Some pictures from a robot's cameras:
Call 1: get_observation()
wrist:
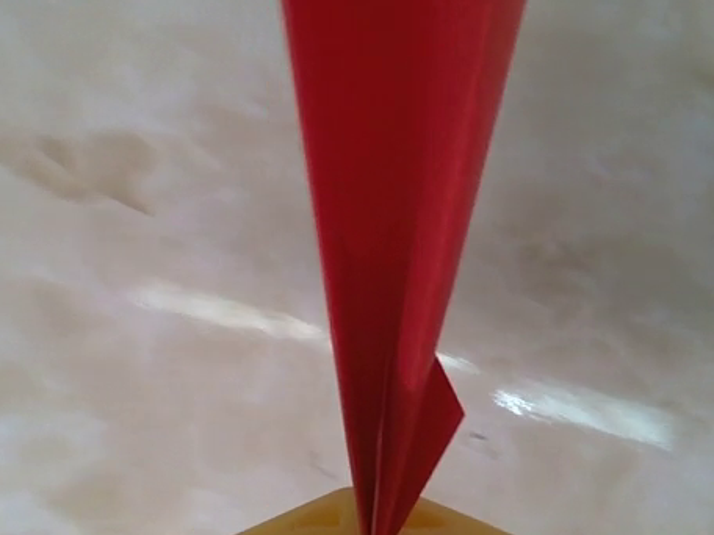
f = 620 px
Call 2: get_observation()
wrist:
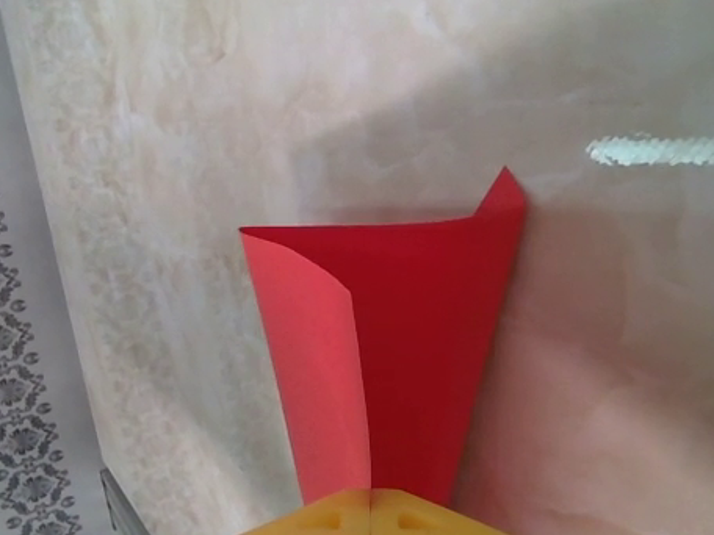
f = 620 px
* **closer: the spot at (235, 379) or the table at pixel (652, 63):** The table at pixel (652, 63).
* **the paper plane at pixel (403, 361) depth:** 98 millimetres.
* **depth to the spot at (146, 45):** 262 millimetres.
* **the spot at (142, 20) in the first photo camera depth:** 223 millimetres.
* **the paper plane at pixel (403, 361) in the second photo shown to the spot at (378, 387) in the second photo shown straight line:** 6 millimetres.
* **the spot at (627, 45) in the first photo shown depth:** 220 millimetres.
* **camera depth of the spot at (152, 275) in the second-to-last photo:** 214 millimetres.
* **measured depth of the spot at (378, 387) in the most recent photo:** 96 millimetres.
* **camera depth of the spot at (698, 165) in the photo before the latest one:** 215 millimetres.
